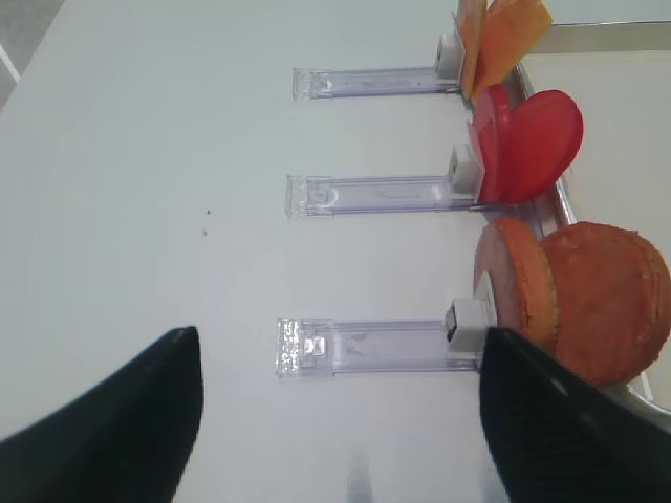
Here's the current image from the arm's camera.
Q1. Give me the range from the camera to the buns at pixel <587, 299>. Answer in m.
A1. approx. 0.279 meters

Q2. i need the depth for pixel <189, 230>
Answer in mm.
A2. approx. 393 millimeters

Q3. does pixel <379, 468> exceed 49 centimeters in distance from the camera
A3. nope

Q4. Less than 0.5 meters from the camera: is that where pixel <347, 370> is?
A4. yep

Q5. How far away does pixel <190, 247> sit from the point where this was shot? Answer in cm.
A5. approx. 38.3 centimeters

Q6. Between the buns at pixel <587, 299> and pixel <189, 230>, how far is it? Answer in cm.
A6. approx. 27.5 centimeters

